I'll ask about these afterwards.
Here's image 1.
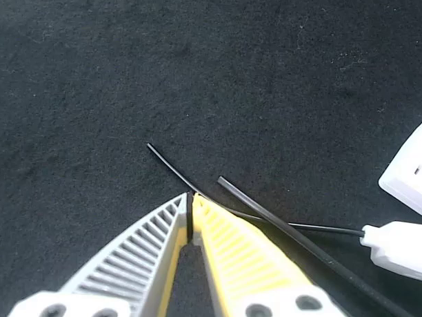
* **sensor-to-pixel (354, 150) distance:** 7.2 inches
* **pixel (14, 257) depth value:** 6.9 inches
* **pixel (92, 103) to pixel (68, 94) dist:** 0.8 inches
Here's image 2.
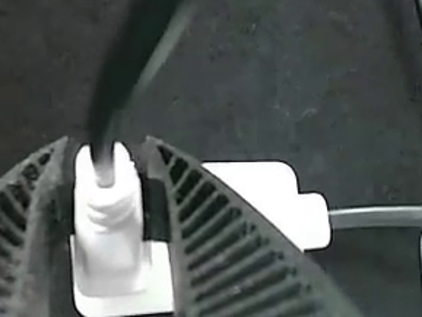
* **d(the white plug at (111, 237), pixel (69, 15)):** 2.7 inches
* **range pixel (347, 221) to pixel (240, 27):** 2.1 inches
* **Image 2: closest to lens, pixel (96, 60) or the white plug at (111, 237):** the white plug at (111, 237)
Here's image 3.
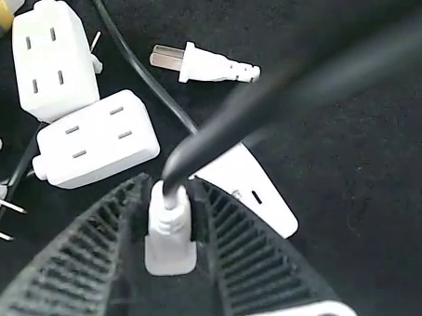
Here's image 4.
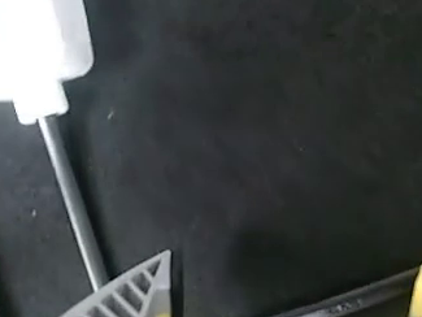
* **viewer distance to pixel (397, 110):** 4.7 inches
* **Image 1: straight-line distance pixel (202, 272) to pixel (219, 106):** 3.9 inches
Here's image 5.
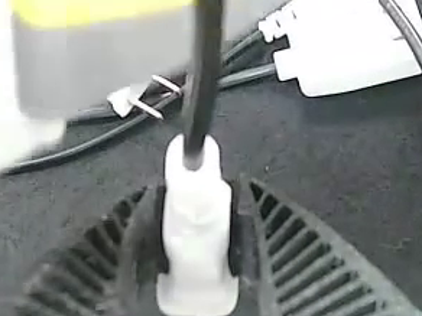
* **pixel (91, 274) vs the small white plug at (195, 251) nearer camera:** pixel (91, 274)
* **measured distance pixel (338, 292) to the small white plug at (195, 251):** 1.4 inches
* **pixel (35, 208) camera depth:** 10.2 inches
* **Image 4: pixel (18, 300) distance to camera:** 5.7 inches
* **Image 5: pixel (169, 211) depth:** 4.9 inches
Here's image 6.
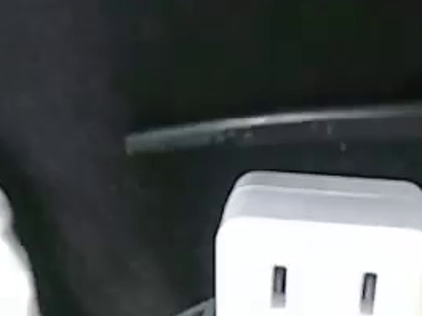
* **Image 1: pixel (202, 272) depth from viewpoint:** 6.5 inches
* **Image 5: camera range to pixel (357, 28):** 9.5 inches
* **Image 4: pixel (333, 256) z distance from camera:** 4.9 inches
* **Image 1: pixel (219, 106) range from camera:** 7.9 inches
